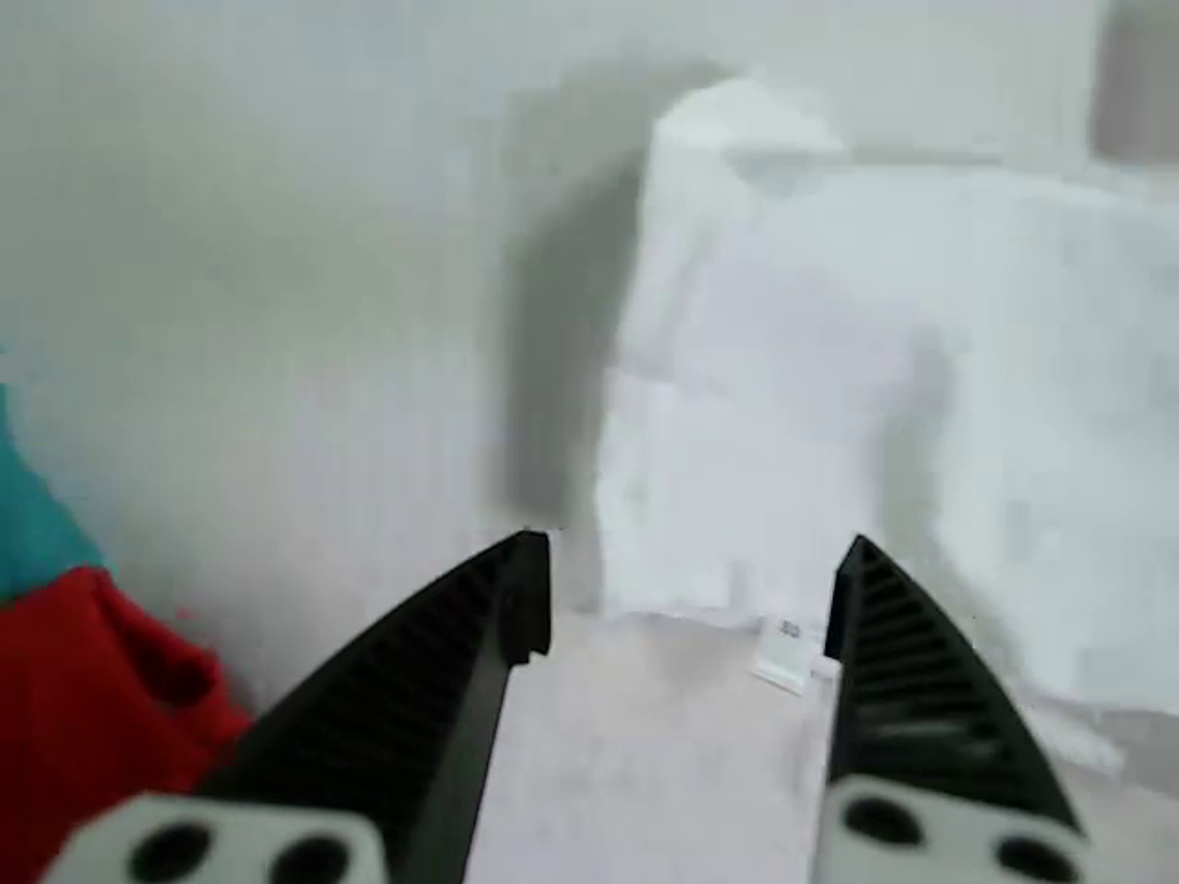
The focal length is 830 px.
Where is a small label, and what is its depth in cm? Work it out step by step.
Position in the image: (787, 652)
Edges: (777, 685), (794, 623)
Apparent size = sqrt((794 - 777)^2 + (685 - 623)^2) = 64 px
True size: about 1.8 cm
Depth = focal length * true size / apparent size = 830 * 1.8 / 64 = 23.3 cm
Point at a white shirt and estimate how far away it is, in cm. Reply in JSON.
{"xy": [885, 369], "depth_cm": 20.8}
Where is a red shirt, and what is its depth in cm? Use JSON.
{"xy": [74, 721], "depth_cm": 16.5}
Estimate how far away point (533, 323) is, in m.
0.209
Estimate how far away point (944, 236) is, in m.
0.203
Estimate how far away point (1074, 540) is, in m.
0.213
